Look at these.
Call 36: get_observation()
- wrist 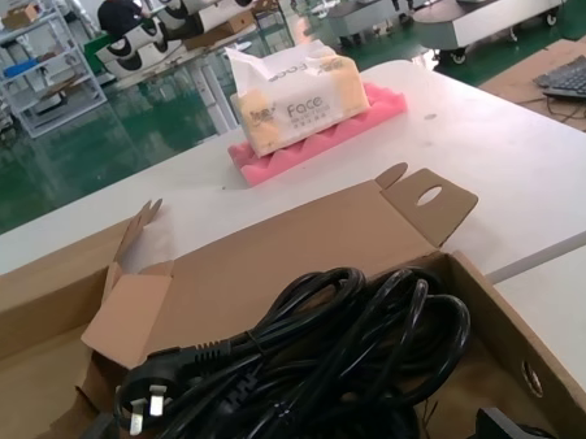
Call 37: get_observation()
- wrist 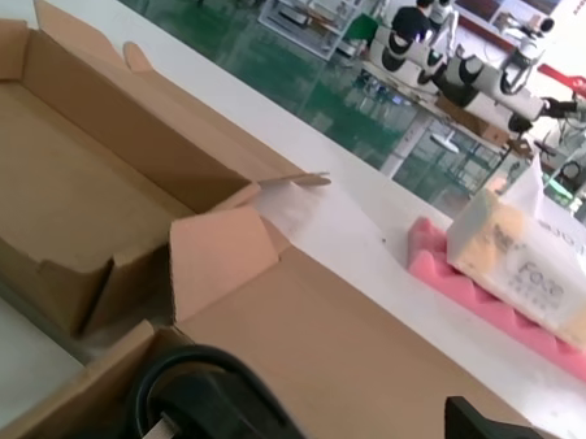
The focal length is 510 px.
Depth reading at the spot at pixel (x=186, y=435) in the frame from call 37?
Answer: roughly 5.7 inches
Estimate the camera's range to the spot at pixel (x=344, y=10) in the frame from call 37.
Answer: roughly 229.6 inches
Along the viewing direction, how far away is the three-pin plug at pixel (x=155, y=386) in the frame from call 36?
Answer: roughly 11.1 inches
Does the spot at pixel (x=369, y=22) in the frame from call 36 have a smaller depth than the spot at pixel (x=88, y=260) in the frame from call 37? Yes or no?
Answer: no
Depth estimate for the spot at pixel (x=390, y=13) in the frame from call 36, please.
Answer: roughly 126.6 inches
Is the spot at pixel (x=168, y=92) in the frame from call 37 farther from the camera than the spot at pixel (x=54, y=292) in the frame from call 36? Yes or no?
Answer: yes
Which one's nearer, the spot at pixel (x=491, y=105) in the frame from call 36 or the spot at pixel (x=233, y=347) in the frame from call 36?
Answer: the spot at pixel (x=233, y=347) in the frame from call 36
